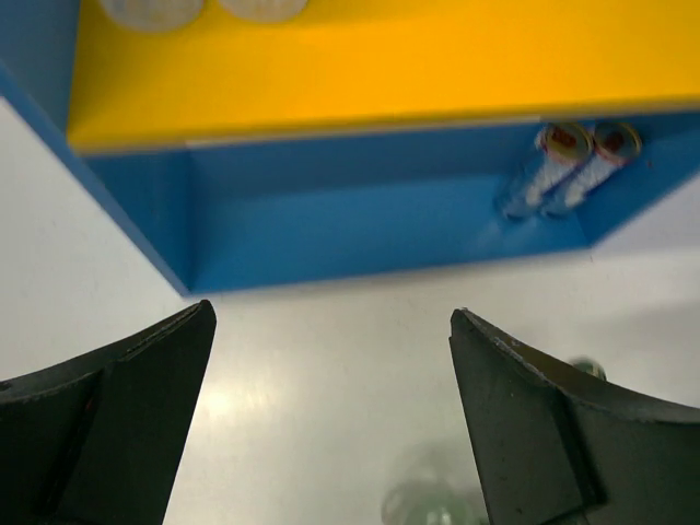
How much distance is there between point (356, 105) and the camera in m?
0.260

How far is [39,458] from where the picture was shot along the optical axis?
6.6 cm

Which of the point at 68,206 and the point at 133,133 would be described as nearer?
the point at 133,133

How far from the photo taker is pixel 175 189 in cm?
46.6

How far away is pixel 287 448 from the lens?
43.2 cm

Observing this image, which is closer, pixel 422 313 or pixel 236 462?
pixel 236 462

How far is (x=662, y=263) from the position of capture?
1.798ft

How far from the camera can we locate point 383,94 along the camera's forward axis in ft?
0.868

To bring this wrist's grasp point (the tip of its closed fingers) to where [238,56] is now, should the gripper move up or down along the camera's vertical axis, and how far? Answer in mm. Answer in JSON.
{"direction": "up", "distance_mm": 149}

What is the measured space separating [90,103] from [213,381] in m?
0.299

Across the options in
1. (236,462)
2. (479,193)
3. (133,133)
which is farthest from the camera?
(479,193)

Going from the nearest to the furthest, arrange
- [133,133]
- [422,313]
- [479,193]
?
[133,133]
[422,313]
[479,193]

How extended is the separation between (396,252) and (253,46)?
0.981 ft

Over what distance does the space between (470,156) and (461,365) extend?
492 millimetres

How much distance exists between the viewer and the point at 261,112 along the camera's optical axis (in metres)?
0.253

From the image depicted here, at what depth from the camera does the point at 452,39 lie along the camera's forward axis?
0.286m

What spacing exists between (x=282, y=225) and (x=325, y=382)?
191mm

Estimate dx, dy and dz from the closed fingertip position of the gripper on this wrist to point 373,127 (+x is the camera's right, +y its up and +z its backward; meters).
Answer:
(0.021, 0.103, -0.115)

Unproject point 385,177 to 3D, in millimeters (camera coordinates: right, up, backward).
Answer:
(48, 113, -555)

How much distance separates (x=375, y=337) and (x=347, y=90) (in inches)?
11.47

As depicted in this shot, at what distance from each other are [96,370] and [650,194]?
51.2cm

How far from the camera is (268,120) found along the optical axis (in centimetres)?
25.2

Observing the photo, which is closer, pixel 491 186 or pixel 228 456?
pixel 228 456

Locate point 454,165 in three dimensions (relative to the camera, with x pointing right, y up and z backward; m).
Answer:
(0.141, 0.133, -0.570)

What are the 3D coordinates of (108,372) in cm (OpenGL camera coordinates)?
(-4.8, -2.2, -8.6)

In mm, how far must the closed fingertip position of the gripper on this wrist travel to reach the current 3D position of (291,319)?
342

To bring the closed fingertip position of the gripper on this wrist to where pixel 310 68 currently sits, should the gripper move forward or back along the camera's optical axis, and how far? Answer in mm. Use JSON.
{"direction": "forward", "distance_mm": 119}
